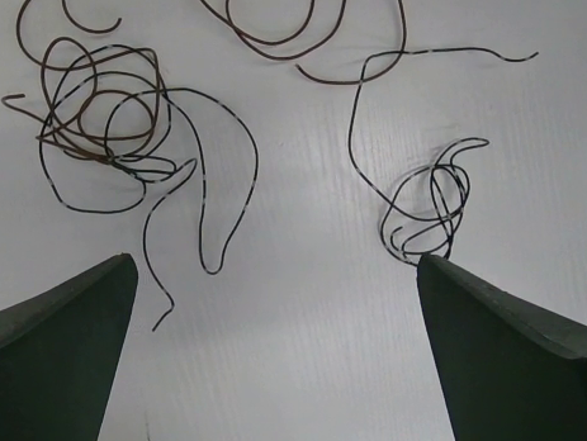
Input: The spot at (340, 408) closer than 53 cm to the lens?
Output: yes
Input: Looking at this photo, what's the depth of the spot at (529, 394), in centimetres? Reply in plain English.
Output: Depth: 8.5 cm.
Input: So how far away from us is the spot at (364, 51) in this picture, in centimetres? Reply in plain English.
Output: About 28.3 cm.
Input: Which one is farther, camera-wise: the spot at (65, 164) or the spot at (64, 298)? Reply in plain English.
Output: That would be the spot at (65, 164).
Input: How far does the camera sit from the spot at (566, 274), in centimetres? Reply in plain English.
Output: It's about 30.8 cm away.
